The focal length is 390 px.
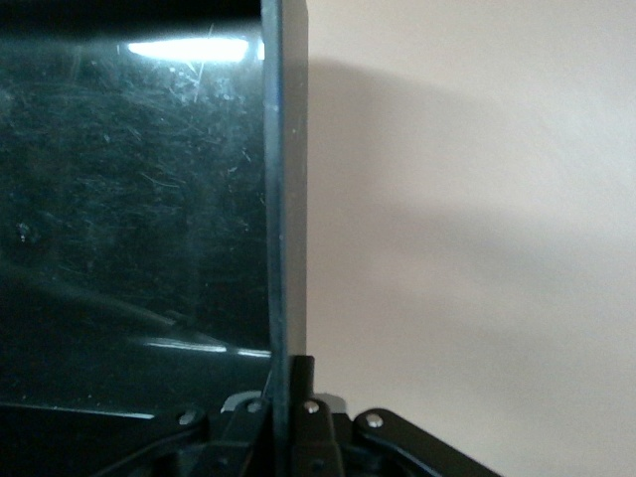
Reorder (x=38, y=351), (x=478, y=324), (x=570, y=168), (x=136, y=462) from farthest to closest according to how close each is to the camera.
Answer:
(x=478, y=324), (x=570, y=168), (x=38, y=351), (x=136, y=462)

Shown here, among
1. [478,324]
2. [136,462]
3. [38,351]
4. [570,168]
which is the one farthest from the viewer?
[478,324]

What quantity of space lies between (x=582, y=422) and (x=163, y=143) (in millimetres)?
364

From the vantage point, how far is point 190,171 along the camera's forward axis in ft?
0.635

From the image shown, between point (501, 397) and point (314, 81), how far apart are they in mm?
274

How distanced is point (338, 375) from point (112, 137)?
0.743ft

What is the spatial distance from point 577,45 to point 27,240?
13.48 inches

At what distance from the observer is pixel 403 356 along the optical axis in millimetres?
295

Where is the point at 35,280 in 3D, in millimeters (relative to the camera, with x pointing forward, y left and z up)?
(218, 163, -23)

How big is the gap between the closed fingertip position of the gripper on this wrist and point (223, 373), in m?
0.076

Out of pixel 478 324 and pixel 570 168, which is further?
pixel 478 324

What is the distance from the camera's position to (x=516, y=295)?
10.93 inches

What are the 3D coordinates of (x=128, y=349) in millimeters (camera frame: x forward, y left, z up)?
(224, 112, -64)

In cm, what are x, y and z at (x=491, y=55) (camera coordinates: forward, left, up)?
(23.7, -10.6, 11.5)

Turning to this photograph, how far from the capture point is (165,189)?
19.7 cm

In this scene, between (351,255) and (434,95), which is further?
(351,255)

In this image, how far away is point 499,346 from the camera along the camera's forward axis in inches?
11.37

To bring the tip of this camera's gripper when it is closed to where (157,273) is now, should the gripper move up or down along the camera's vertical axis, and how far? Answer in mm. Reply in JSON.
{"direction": "up", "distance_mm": 41}

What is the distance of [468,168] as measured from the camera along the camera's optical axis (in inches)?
10.05

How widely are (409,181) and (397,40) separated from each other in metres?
0.088

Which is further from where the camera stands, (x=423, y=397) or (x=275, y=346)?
(x=423, y=397)

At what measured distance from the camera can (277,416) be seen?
113 mm

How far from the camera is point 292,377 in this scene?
0.445ft

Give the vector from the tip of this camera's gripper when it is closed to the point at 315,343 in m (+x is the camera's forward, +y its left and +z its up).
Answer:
(0.132, -0.007, -0.020)

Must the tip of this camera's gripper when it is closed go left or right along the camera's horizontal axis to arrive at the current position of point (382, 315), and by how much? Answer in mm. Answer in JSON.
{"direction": "right", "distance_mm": 57}

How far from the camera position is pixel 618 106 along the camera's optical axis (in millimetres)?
241

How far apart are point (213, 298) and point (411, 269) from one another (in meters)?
0.141
